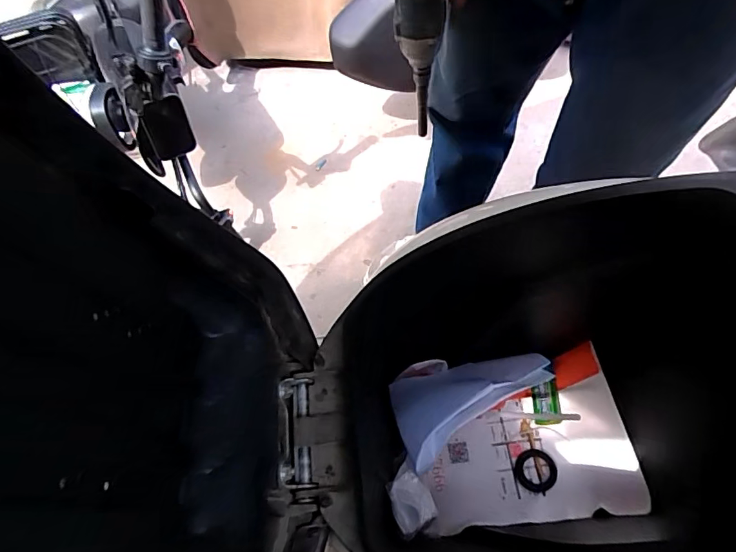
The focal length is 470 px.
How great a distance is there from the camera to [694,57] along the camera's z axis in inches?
17.39

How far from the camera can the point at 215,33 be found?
1288 millimetres

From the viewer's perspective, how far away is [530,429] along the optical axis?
579mm

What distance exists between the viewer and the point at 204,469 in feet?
1.078

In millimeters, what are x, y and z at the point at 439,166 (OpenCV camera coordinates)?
(128, -198, 836)

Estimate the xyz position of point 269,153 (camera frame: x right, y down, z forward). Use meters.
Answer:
(-0.273, -0.340, 1.287)

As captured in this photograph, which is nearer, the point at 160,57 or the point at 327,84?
the point at 160,57

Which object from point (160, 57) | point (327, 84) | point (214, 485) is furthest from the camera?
point (327, 84)

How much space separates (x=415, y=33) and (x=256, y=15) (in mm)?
926

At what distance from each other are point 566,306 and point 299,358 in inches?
11.73

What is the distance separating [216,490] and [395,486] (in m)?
0.200

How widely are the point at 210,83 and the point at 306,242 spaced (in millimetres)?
661

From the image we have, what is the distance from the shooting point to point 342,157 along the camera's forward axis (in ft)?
4.141

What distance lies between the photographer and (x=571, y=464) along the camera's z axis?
54.2 centimetres

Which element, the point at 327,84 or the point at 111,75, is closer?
the point at 111,75

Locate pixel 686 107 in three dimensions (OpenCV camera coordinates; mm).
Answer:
(325, -172, 476)

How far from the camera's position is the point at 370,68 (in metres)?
1.097

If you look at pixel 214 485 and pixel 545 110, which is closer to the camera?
pixel 214 485

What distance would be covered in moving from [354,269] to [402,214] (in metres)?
0.190

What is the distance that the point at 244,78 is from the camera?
56.05 inches

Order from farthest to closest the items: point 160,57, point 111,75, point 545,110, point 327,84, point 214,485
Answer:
point 327,84 > point 545,110 > point 111,75 > point 160,57 > point 214,485

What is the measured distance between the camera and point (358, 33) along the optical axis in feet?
3.402

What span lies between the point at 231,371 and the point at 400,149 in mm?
1000
